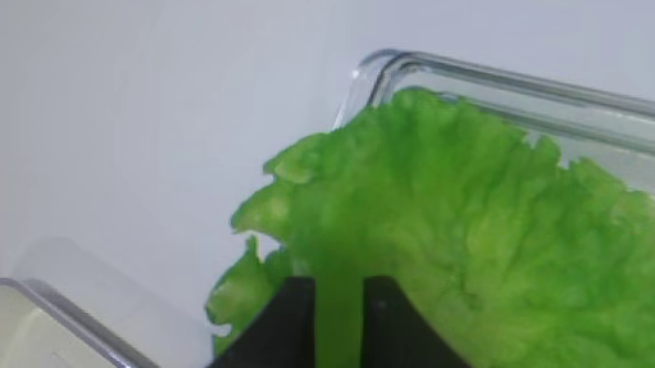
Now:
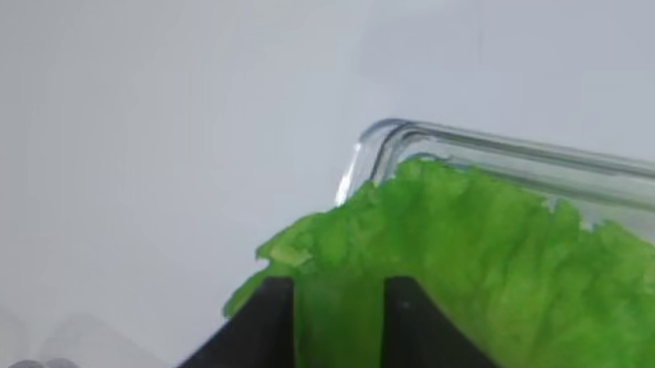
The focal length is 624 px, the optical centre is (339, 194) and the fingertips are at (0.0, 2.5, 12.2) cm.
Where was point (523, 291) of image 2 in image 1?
[501, 219]
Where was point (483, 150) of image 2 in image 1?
[475, 82]
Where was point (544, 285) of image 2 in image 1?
[520, 214]
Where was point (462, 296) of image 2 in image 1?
[444, 221]
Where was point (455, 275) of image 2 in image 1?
[439, 200]
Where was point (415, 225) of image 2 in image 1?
[407, 149]
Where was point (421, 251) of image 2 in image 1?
[410, 175]
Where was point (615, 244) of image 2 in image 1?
[588, 180]
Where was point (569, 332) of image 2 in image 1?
[541, 257]
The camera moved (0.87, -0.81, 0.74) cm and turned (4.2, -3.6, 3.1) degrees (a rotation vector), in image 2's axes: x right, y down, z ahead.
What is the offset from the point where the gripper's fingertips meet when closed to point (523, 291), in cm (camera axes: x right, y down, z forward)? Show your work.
Match in image 1: (501, 219)
Lens distortion: small
With the camera's turn undone = (501, 219) rotated by (-4.2, 3.6, -3.1) degrees = (547, 256)
Parallax in y = 256 - 291 = -35 px
Pixels from centre = 256 - 194 = 62 px
Depth = (focal length * move down - pixels from centre * move ahead) / parallax = (624 * (-0.81) - 62 * 0.74) / (-35) = (-505.44 - 45.88) / (-35) = -551.32 / (-35) = 15.8 cm
Right of the camera = (x - centre x) * depth / focal length = (523 - 339) * 15.8 / 624 = 4.7 cm
Down from the camera = (y - centre y) * depth / focal length = (291 - 194) * 15.8 / 624 = 2.5 cm
From the fingertips = (right, down, depth) - fingertips = (4.7, 2.5, 15.8) - (0.0, 2.5, 12.2) = (4.7, 0.0, 3.6) cm
Would closing now pinch that exact spot? no
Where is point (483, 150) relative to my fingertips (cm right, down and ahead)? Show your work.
Match in image 1: (475, 82)
Lens distortion: small
With the camera's turn undone = (475, 82) rotated by (-4.2, 3.6, -3.1) degrees = (510, 119)
Parallax in y = 119 - 150 = -31 px
Pixels from centre = 119 - 194 = -75 px
Depth = (focal length * move down - pixels from centre * move ahead) / parallax = (624 * (-0.81) - (-75) * 0.74) / (-31) = (-505.44 - (-55.5)) / (-31) = -449.94 / (-31) = 14.5 cm
Right of the camera = (x - centre x) * depth / focal length = (483 - 339) * 14.5 / 624 = 3.3 cm
Down from the camera = (y - centre y) * depth / focal length = (150 - 194) * 14.5 / 624 = -1.0 cm
From the fingertips = (right, down, depth) - fingertips = (3.3, -1.0, 14.5) - (0.0, 2.5, 12.2) = (3.3, -3.5, 2.3) cm
Would closing now pinch that exact spot? no
